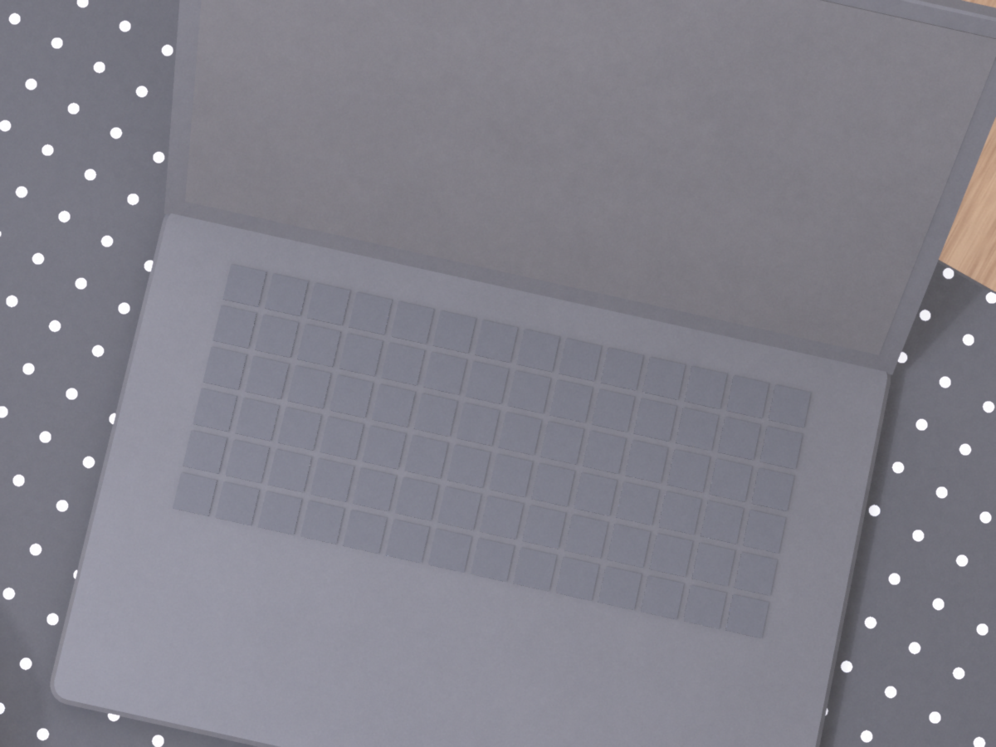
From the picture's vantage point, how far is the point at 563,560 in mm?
1113

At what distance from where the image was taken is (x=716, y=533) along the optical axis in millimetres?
1118

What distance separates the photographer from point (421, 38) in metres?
1.034

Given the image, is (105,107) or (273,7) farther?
(105,107)

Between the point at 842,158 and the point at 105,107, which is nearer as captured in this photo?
the point at 842,158

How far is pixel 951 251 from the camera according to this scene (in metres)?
1.956

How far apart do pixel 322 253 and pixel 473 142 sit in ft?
0.330

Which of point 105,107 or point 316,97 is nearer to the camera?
point 316,97

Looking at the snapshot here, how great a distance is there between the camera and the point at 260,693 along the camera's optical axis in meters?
1.101

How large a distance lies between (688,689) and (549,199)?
221 millimetres

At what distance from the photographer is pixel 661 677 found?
110.8cm

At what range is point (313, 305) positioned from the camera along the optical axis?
3.696ft

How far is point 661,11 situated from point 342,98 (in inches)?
5.74

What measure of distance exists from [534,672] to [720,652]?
8.2cm

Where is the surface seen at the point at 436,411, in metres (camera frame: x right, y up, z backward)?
(-0.027, -0.017, -1.121)

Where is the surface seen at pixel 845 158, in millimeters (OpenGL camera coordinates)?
(142, 88, -1045)

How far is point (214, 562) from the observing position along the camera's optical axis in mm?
1109

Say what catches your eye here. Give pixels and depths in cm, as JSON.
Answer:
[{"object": "laptop", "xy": [518, 366], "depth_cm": 112.7}]
